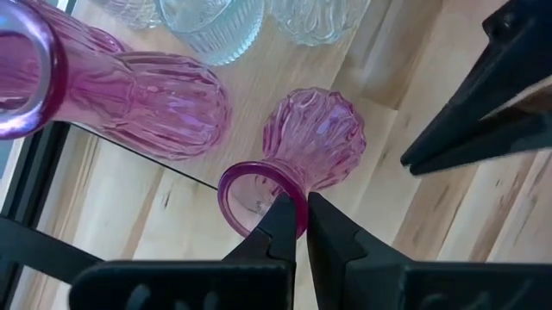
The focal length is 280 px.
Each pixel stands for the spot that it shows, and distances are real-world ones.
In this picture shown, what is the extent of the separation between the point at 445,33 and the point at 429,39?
0.014m

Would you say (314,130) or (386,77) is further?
(386,77)

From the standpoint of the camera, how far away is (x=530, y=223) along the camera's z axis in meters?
0.256

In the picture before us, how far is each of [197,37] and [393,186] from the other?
20.6 cm

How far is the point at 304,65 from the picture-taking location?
0.667 feet

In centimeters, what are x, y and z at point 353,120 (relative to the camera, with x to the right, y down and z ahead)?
(4.1, -2.0, 15.3)

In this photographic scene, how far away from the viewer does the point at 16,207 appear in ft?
0.811

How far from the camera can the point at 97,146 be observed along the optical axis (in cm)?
25.4

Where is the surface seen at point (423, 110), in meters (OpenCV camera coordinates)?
(0.130, -0.042, 0.249)

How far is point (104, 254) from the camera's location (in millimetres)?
263

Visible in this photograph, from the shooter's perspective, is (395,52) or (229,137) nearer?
(229,137)

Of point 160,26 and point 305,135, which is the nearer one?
point 305,135

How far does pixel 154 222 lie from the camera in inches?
10.26

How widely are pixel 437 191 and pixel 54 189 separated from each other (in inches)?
13.99

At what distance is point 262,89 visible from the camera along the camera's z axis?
206mm

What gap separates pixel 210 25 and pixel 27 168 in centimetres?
22.8

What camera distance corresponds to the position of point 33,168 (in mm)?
245
